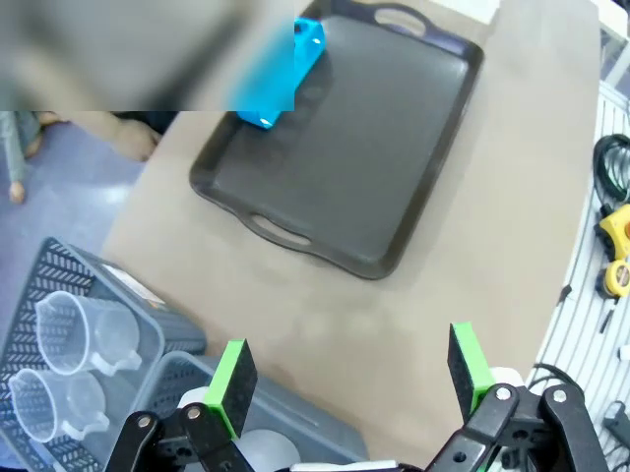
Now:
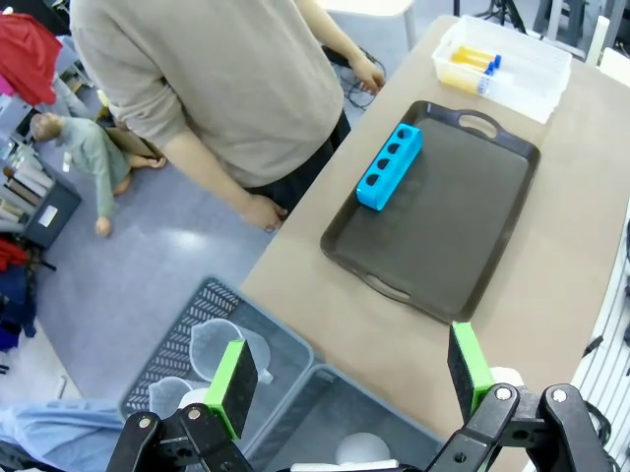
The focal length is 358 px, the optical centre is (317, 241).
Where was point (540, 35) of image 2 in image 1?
out of view
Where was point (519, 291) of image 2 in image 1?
[463, 229]
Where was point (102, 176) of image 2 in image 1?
[11, 138]
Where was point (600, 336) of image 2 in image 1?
[568, 286]
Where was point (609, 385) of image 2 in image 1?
[580, 345]
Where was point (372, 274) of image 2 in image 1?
[259, 214]
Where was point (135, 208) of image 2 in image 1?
[46, 168]
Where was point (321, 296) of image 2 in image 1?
[195, 248]
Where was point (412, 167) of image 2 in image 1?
[313, 73]
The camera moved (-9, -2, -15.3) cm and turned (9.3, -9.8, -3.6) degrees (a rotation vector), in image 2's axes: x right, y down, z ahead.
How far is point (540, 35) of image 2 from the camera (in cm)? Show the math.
In image 1: out of view, so can't triangulate
Depth by eye ≈ 173.6 cm
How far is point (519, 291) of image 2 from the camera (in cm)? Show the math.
In image 1: (463, 229)
Lens distortion: too large to triangulate
Depth by eye ≈ 52.8 cm
